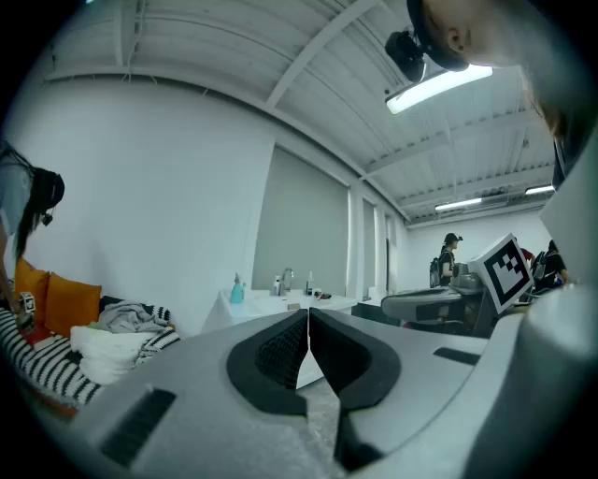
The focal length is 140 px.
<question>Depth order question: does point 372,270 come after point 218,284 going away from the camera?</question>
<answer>Yes</answer>
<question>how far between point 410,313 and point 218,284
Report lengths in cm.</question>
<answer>116.8</answer>
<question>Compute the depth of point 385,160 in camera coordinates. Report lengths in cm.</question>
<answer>207.1</answer>
